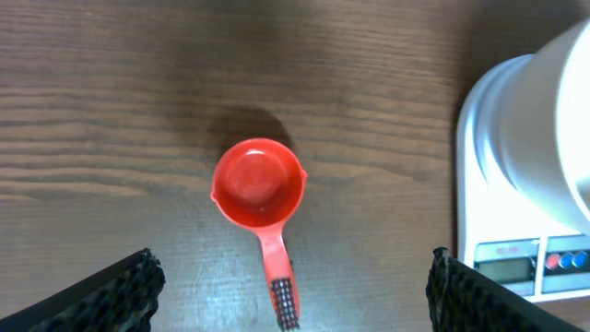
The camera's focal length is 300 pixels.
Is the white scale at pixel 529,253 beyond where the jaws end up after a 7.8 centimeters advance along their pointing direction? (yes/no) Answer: yes
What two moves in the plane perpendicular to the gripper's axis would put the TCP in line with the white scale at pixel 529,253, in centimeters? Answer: right 20.6 centimeters and down 11.2 centimeters
